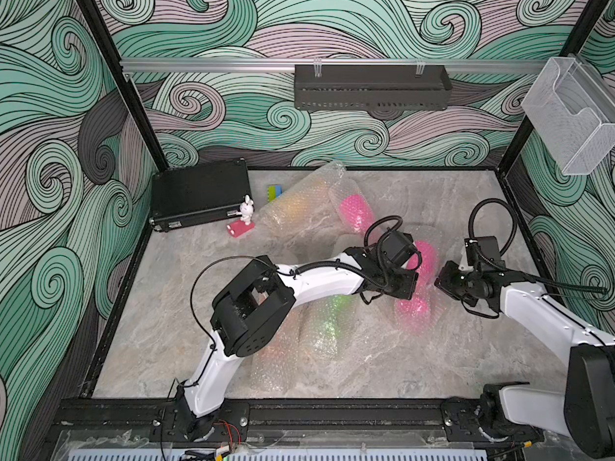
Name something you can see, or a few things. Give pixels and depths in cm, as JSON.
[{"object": "white bunny phone stand", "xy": [247, 209], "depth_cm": 102.9}, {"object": "black ribbed case", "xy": [218, 188], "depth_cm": 119.6}, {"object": "black front base rail", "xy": [460, 414], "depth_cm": 74.7}, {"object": "white slotted cable duct", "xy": [469, 460], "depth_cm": 70.8}, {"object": "green toy brick", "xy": [272, 192], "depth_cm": 116.4}]
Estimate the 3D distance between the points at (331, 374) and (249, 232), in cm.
45.6
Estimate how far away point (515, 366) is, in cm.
82.2
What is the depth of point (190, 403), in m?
0.623
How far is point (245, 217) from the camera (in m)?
1.042
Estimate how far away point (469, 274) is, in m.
0.758
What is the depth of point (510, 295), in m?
0.599
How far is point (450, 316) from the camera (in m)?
0.901
